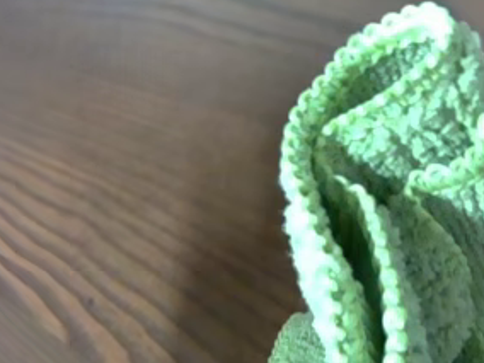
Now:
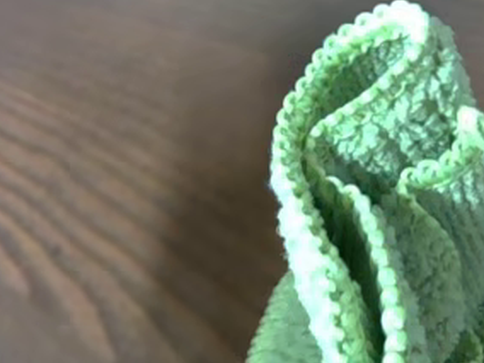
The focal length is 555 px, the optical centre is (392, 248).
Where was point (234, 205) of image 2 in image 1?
[242, 260]
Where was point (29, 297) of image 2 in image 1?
[68, 342]
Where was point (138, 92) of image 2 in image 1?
[156, 160]
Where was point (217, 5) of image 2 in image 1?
[223, 81]
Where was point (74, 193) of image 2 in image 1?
[103, 251]
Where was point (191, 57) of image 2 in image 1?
[202, 128]
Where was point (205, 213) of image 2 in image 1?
[218, 267]
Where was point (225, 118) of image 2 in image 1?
[233, 183]
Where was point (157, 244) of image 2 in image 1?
[177, 295]
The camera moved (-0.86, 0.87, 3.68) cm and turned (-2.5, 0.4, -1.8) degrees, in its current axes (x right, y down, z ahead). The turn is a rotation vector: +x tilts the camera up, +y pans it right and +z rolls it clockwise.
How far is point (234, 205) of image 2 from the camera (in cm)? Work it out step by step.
Same point in image 1: (242, 260)
Lens distortion: small
With the camera's turn undone = (242, 260) rotated by (2.5, -0.4, 1.8) degrees = (238, 231)
Shift in y = 231 - 205 = 26 px
Pixels from centre = 231 - 248 = -17 px
Depth = (focal length * move down - pixels from centre * move ahead) / shift = (555 * 0.87 - (-17) * 3.68) / 26 = (482.85 - (-62.56)) / 26 = 545.41 / 26 = 21.0 cm
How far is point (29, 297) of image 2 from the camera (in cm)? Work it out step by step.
Same point in image 1: (68, 342)
Lens distortion: small
With the camera's turn undone = (68, 342) rotated by (2.5, -0.4, 1.8) degrees = (62, 307)
Shift in x = 62 - 29 = 33 px
Pixels from centre = 62 - 392 = -330 px
Depth = (focal length * move right - pixels from centre * move ahead) / shift = (555 * (-0.86) - (-330) * 3.68) / 33 = (-477.3 - (-1214.4)) / 33 = 737.1 / 33 = 22.3 cm
